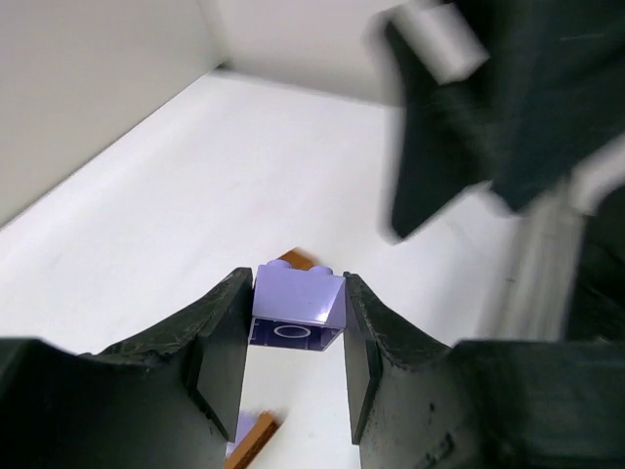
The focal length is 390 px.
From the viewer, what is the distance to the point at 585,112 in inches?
3.93

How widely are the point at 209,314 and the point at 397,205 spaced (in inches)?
4.42

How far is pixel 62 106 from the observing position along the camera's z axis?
2.014 ft

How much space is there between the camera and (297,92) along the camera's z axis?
2.502ft

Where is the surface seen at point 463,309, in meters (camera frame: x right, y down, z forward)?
(0.172, 0.081, 0.436)

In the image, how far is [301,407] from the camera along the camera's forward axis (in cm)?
38.6

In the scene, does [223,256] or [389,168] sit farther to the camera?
[389,168]

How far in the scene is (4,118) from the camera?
55.0 centimetres

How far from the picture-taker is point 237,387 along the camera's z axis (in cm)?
11.9

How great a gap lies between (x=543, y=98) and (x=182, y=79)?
0.829 meters

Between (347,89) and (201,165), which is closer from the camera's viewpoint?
(201,165)

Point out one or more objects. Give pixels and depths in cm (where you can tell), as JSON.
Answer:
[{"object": "brown lego", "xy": [296, 261]}, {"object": "brick", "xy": [298, 303], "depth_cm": 12.4}]

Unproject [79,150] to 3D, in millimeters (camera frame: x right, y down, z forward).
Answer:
(-407, -152, 664)

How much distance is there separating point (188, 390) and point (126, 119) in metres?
0.769

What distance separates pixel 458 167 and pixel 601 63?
0.088m

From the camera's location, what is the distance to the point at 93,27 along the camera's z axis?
61.0 centimetres

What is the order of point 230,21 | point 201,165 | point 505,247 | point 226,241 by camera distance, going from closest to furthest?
point 505,247, point 226,241, point 201,165, point 230,21

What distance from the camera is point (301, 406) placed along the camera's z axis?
1.269 feet
